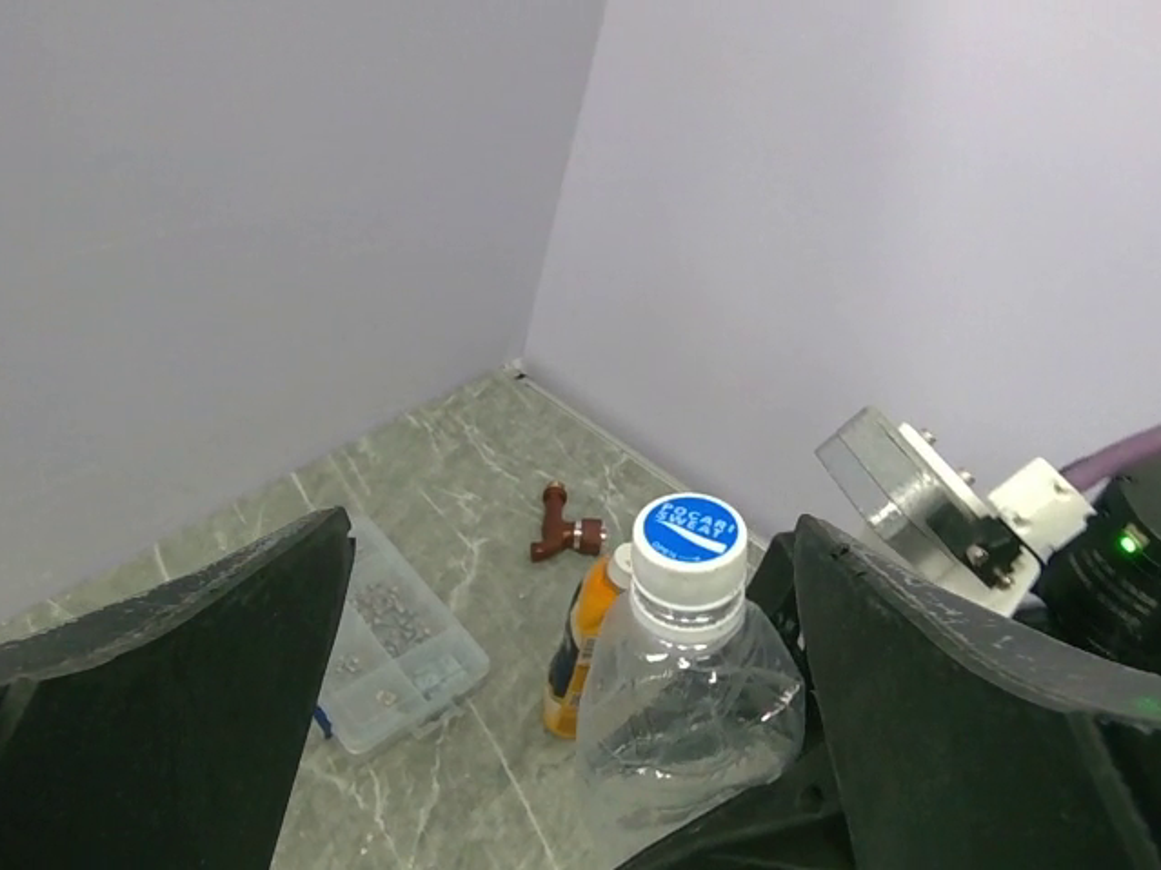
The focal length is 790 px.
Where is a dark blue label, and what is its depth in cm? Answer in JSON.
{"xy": [687, 525], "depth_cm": 20.1}
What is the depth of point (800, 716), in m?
0.241
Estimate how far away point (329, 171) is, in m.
0.658
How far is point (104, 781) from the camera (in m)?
0.076
